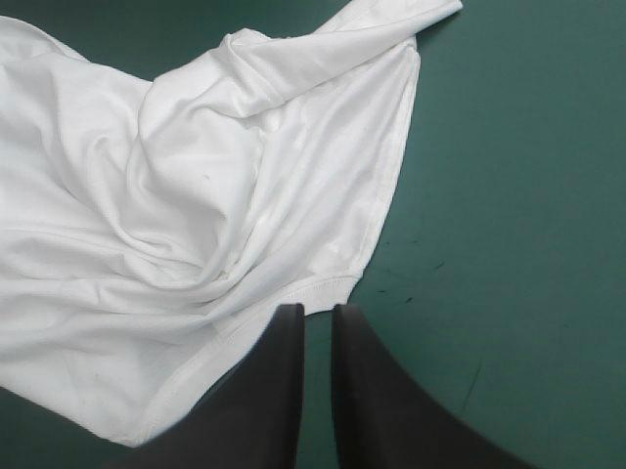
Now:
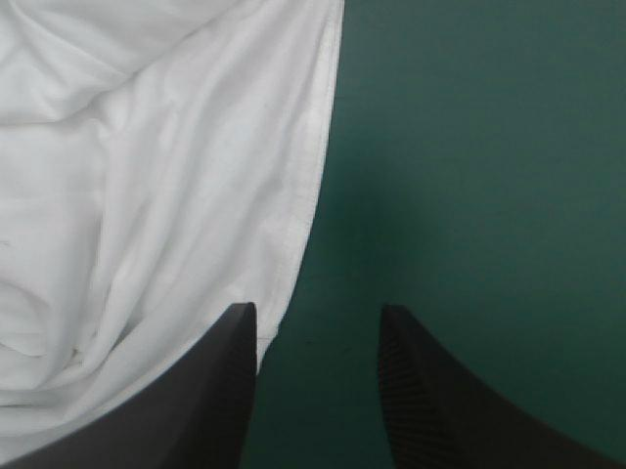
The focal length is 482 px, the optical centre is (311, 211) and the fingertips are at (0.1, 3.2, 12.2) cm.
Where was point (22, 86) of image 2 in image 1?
[229, 92]
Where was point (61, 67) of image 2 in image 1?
[252, 86]
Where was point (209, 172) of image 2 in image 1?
[324, 166]
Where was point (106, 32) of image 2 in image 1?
[279, 72]
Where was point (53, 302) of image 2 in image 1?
[229, 217]
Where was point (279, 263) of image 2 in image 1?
[366, 227]
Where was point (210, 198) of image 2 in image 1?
[322, 184]
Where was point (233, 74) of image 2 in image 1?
[346, 108]
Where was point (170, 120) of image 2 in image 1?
[302, 133]
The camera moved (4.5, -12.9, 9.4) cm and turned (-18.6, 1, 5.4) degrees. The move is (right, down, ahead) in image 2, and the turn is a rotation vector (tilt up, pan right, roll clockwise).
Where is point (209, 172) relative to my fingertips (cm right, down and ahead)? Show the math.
In image 1: (324, 166)
Lens distortion: small
Corrected for the turn = (324, 166) rotated by (18.6, -1, -5.4) degrees = (304, -3)
Shift in y = -3 - 172 = -175 px
Pixels from centre = -3 - 211 = -214 px
Depth = (focal length * move down - pixels from centre * move ahead) / shift = (482 * (-12.9) - (-214) * 9.4) / (-175) = (-6217.8 - (-2011.6)) / (-175) = -4206.2 / (-175) = 24.0 cm
Right of the camera = (x - centre x) * depth / focal length = (209 - 311) * 24.0 / 482 = -5.1 cm
Down from the camera = (y - centre y) * depth / focal length = (172 - 211) * 24.0 / 482 = -1.9 cm
From the fingertips = (right, down, depth) - fingertips = (-5.1, -1.9, 24.0) - (0.1, 3.2, 12.2) = (-5.2, -5.1, 11.8) cm
Would closing now pinch that exact spot? no
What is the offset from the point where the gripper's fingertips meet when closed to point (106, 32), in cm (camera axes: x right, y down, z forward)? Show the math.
In image 1: (279, 72)
Lens distortion: small
Corrected for the turn = (279, 72) rotated by (18.6, -1, -5.4) degrees = (241, -118)
Shift in y = -118 - 32 = -150 px
Pixels from centre = -118 - 211 = -329 px
Depth = (focal length * move down - pixels from centre * move ahead) / shift = (482 * (-12.9) - (-329) * 9.4) / (-150) = (-6217.8 - (-3092.6)) / (-150) = -3125.2 / (-150) = 20.8 cm
Right of the camera = (x - centre x) * depth / focal length = (106 - 311) * 20.8 / 482 = -8.8 cm
Down from the camera = (y - centre y) * depth / focal length = (32 - 211) * 20.8 / 482 = -7.7 cm
From the fingertips = (right, down, depth) - fingertips = (-8.8, -7.7, 20.8) - (0.1, 3.2, 12.2) = (-8.9, -10.9, 8.6) cm
Would closing now pinch that exact spot? no
